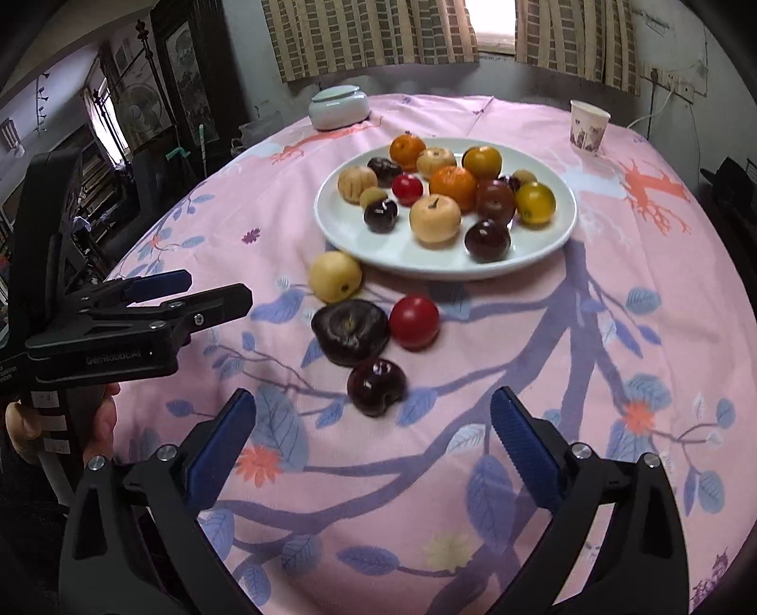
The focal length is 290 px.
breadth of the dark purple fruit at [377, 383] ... 32 millimetres
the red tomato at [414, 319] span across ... 31 millimetres
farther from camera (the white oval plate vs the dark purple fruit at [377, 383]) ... the white oval plate
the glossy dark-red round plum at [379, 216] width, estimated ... 31 millimetres
